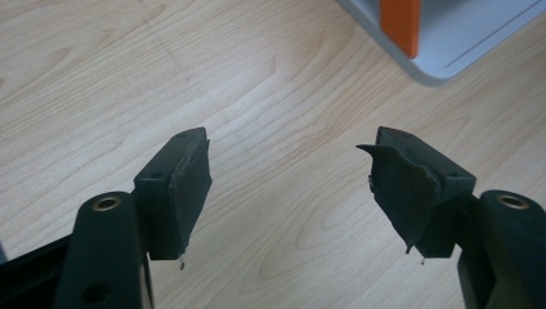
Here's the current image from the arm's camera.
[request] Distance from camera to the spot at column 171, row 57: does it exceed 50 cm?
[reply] no
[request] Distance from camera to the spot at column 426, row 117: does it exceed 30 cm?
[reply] no
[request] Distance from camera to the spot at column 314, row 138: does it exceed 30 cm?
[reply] no
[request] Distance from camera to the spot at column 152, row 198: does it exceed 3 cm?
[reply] yes
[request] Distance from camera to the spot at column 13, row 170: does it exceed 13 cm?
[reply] yes
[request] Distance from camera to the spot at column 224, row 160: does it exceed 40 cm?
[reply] no
